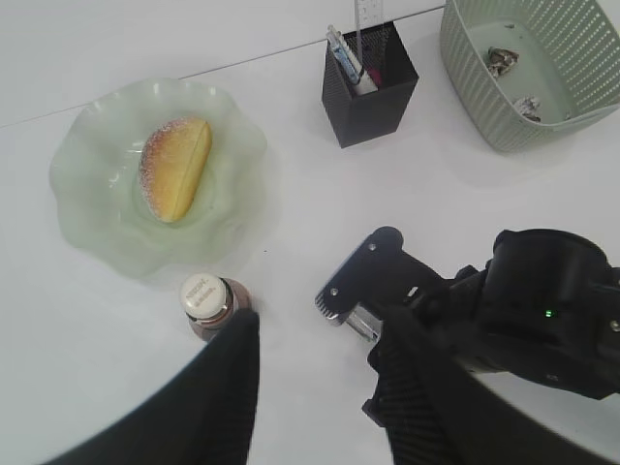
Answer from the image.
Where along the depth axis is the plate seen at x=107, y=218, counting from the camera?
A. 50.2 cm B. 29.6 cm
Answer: A. 50.2 cm
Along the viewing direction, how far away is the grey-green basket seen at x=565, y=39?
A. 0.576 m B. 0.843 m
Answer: A. 0.576 m
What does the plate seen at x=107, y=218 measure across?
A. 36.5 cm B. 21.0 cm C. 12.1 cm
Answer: B. 21.0 cm
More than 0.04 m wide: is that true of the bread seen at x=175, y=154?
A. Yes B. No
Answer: A. Yes
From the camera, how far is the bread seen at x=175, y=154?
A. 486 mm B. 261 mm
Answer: A. 486 mm
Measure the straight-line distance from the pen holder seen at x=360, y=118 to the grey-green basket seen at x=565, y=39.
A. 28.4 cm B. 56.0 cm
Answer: A. 28.4 cm
